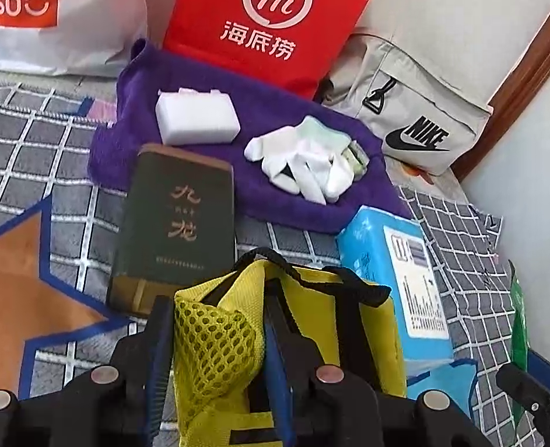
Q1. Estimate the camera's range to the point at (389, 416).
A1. 71 millimeters.

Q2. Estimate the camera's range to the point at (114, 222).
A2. 273 millimeters.

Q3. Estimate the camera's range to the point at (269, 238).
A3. 343 millimeters.

